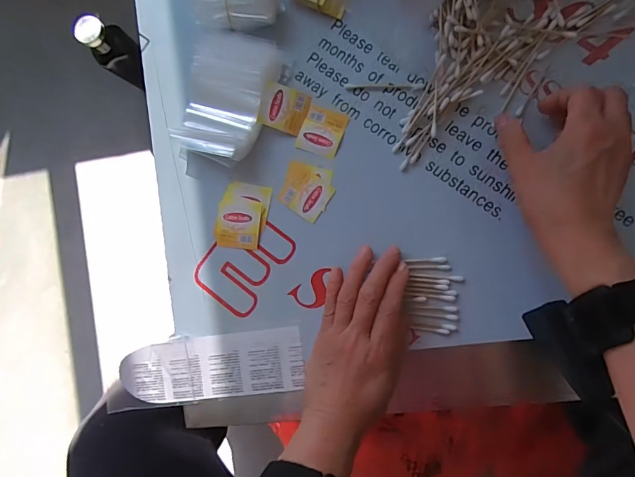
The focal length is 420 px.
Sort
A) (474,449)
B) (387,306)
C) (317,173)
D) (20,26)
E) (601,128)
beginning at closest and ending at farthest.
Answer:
(601,128) → (387,306) → (317,173) → (474,449) → (20,26)

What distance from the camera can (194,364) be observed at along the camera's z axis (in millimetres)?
403

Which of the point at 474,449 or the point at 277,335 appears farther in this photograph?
the point at 474,449

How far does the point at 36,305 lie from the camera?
1023 millimetres

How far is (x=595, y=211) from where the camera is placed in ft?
0.905

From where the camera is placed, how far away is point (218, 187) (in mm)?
407

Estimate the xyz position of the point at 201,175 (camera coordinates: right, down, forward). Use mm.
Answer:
(-114, -62, 409)

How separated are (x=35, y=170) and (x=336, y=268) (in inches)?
36.47

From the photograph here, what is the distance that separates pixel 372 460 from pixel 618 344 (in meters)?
0.582

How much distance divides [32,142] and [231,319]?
844 millimetres

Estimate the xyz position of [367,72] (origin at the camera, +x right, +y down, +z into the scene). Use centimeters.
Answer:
(4.6, -15.2, 38.2)

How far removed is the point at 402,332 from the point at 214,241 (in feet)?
0.645

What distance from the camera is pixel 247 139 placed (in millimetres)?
384

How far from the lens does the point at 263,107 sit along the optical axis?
1.259ft

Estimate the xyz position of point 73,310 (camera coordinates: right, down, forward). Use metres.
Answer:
(-0.547, 0.161, 0.930)

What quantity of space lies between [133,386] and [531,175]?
40.4 centimetres

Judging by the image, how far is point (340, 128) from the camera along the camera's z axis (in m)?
0.385

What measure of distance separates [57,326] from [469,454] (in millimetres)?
1015

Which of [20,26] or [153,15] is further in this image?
[20,26]

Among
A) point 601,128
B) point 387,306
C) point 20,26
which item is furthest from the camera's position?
point 20,26

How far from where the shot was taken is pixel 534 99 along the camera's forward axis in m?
0.359

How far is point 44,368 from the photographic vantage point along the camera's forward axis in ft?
3.582
